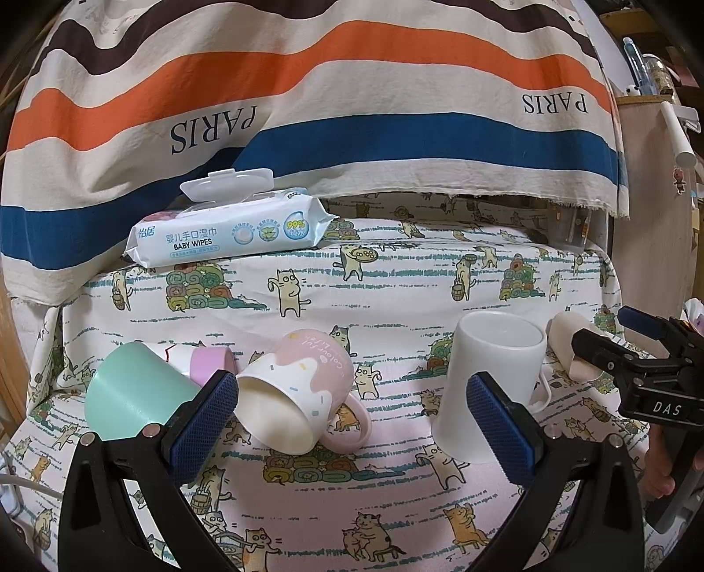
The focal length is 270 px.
Answer this for the image: the spot at <265, 447> closer to the camera than the spot at <489, 282>? Reply YES or NO.
YES.

Answer this for the image: the spot at <362, 383> closer to the camera than the spot at <355, 493>? Reply YES or NO.
NO.

Answer this for the image: the spot at <404, 103> closer to the camera than the spot at <506, 419>? Reply YES or NO.
NO.

Distance of the spot at <413, 128> from camera < 7 in? Reply YES or NO.
NO.

Checking: how far is the spot at <362, 383> from the spot at <413, 128> (inches)? Just the number.
12.6

